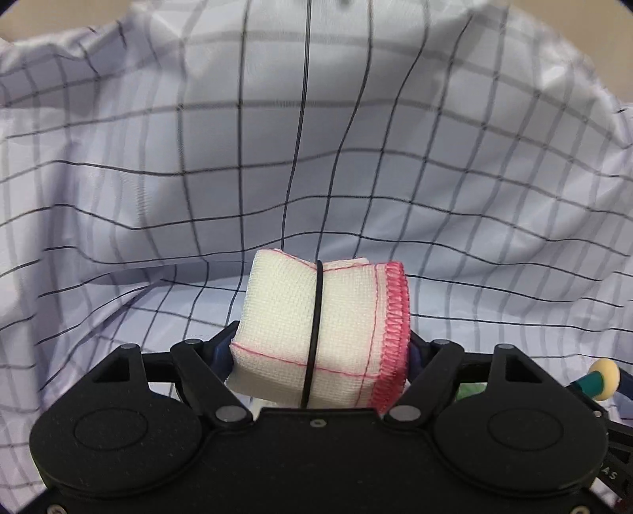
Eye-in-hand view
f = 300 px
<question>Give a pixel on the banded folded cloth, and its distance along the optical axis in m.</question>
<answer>x=324, y=330, 0.13 metres</answer>
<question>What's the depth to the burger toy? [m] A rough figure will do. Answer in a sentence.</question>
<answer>The camera can't see the burger toy from here.</answer>
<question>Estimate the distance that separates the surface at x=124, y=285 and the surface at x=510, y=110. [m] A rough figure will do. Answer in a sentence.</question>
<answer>My estimate is 0.35 metres.</answer>
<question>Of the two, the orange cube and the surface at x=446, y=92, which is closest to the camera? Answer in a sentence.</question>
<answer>I don't see an orange cube.</answer>
